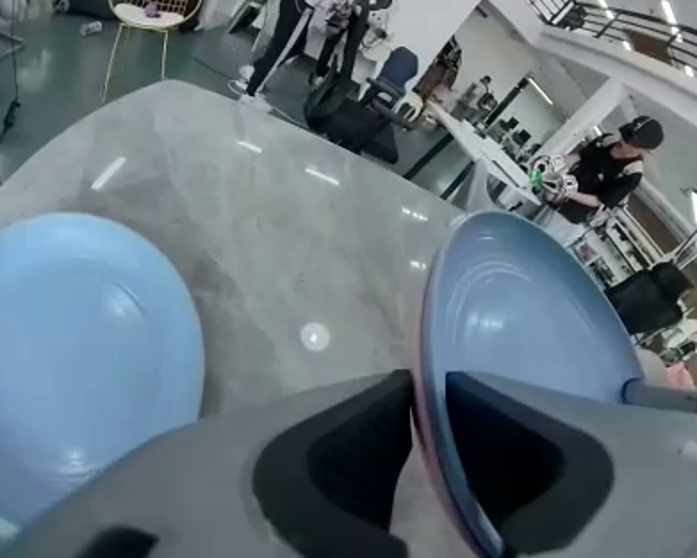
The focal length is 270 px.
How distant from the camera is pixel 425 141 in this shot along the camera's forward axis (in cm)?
311.4

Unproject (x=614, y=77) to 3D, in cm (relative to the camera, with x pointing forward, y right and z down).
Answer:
(167.1, 314.1, -249.0)

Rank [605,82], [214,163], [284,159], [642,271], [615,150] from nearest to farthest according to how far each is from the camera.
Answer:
[214,163], [284,159], [615,150], [642,271], [605,82]

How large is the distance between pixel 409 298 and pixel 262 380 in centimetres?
22.6

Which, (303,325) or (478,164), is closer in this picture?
(303,325)

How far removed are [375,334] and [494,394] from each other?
0.863ft

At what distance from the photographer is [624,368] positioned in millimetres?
152

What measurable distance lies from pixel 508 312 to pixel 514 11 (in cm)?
579.6

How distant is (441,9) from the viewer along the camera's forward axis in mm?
2119

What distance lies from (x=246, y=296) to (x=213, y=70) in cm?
245.8

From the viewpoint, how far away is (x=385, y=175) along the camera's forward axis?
561 millimetres

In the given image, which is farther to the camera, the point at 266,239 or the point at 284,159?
the point at 284,159

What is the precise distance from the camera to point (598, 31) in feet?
6.403

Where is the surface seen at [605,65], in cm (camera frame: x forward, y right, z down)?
(175.8, 318.3, -279.8)

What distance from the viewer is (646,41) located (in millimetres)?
1272

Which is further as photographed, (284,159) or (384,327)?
(284,159)

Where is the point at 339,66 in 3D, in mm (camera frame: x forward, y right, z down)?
(1132, -105, -1047)

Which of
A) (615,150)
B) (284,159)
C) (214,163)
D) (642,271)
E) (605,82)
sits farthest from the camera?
(605,82)

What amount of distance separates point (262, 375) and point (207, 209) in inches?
8.05

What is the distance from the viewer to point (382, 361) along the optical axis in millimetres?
316

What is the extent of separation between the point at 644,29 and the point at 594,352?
5209 mm

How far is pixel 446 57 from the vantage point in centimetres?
352.5

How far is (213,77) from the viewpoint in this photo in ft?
5.735
